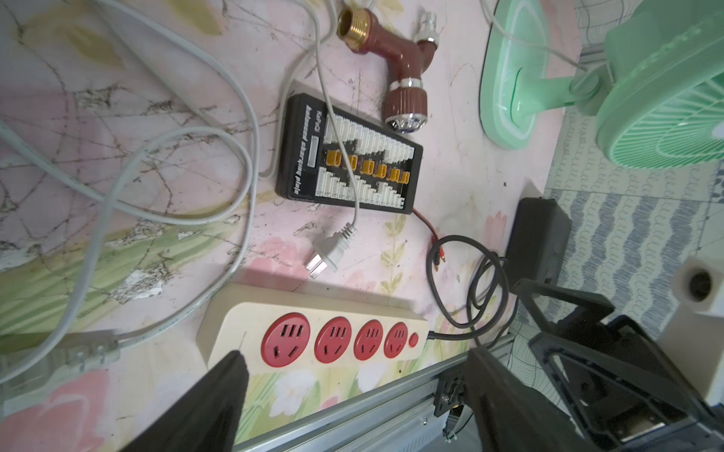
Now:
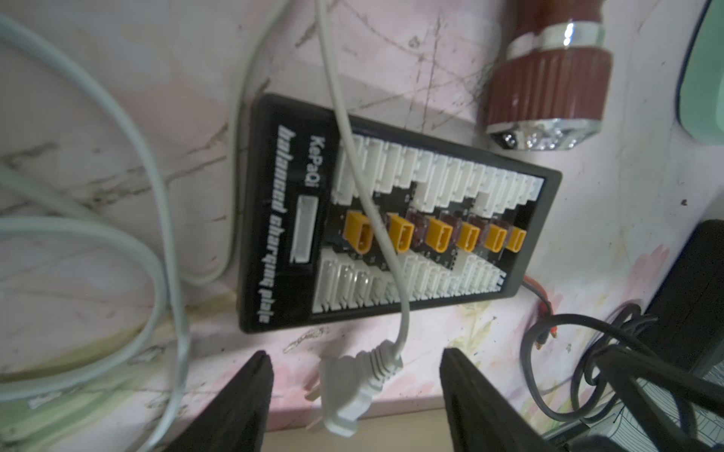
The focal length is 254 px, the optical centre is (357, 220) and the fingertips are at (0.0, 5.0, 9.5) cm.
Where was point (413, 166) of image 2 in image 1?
[355, 131]
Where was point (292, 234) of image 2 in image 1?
[308, 153]
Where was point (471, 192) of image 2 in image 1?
[381, 148]
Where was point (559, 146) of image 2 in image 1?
[413, 127]
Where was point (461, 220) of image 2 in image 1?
[378, 162]
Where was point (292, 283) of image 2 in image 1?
[308, 176]
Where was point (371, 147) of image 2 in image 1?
[338, 120]
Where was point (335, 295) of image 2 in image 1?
[325, 189]
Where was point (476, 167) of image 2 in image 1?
[382, 136]
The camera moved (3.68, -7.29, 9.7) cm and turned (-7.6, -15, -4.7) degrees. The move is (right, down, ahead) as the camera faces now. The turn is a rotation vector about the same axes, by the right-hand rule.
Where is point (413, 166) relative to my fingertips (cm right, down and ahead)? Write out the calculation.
Same point in image 1: (355, 131)
Lens distortion: small, but non-square pixels can throw off triangulation
Estimated depth ≈ 8.8 cm
Right of the camera ≈ 2.0 cm
Down from the camera ≈ -1.7 cm
From the fingertips = (right, down, depth) − fingertips = (2.0, -1.7, 8.8) − (0.0, 5.0, 9.5) = (2.0, -6.7, -0.7) cm
Would the fingertips close on that exact spot? no
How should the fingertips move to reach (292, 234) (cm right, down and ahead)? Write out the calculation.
Same point in image 1: (308, 153)
Lens distortion: small, but non-square pixels can throw off triangulation
Estimated depth ≈ 7.7 cm
Right of the camera = (x − centre x) × depth / focal length = (292 − 357) × 7.7 / 254 = -2.0 cm
Down from the camera = (y − centre y) × depth / focal length = (234 − 220) × 7.7 / 254 = 0.4 cm
From the fingertips = (right, down, depth) − fingertips = (-2.0, 0.4, 7.7) − (0.0, 5.0, 9.5) = (-2.0, -4.6, -1.8) cm
Would the fingertips close on that exact spot? no
